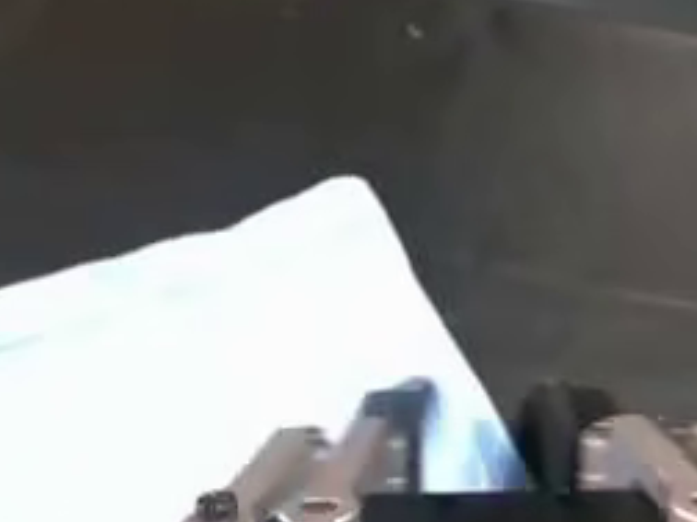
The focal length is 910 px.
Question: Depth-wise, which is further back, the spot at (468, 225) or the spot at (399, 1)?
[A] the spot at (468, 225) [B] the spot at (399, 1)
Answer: [B]

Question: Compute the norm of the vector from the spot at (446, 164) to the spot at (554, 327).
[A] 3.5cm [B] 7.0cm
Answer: [B]

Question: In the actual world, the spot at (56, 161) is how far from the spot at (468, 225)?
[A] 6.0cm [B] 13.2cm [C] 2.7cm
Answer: [B]

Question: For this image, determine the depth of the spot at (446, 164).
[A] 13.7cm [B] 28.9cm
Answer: [B]

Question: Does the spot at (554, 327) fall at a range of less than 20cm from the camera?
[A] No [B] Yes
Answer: [A]

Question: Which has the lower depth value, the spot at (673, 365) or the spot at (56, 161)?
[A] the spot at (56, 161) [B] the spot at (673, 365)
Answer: [B]

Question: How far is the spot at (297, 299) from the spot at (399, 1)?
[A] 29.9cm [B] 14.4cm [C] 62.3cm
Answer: [B]

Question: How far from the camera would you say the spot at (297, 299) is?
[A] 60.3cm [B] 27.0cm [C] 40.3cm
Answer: [B]

